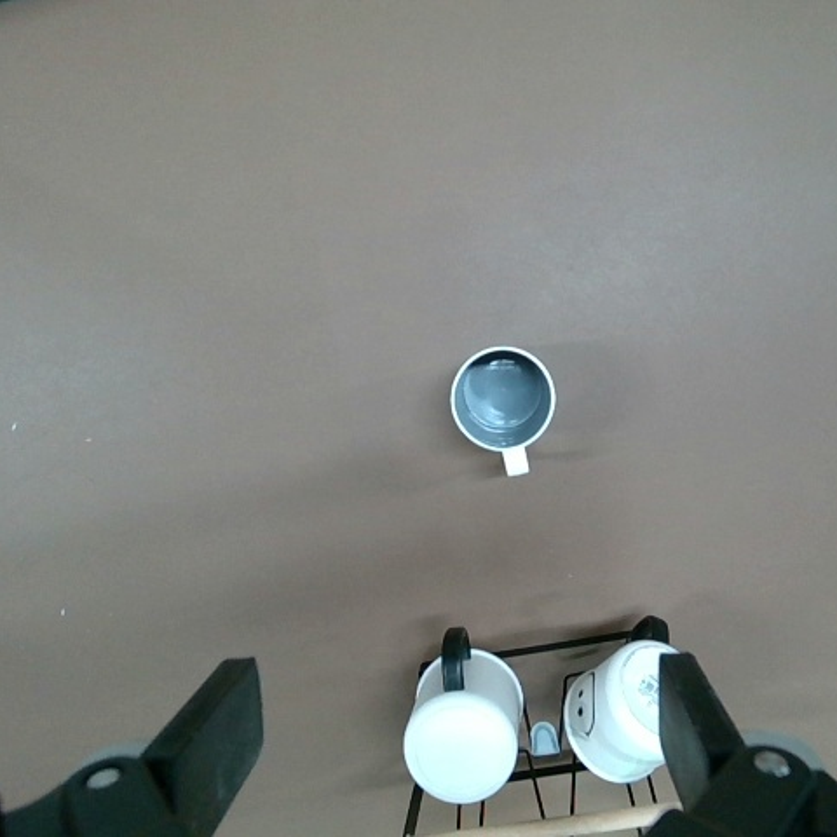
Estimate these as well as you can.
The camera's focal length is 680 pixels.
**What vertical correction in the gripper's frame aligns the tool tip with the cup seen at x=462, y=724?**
Down: 8.1 inches.

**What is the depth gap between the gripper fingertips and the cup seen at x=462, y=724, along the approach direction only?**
12.5 inches.

